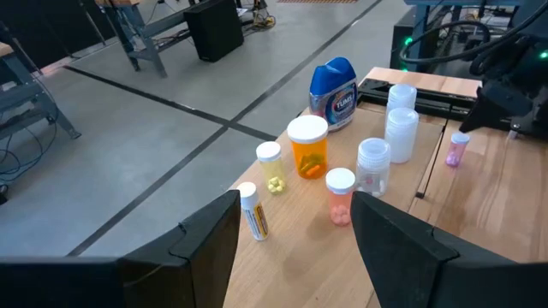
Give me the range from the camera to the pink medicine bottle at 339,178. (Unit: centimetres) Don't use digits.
twenty-five centimetres
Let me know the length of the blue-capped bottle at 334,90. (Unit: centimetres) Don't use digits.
nine centimetres
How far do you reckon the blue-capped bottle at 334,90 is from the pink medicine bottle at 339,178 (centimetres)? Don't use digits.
fifteen centimetres
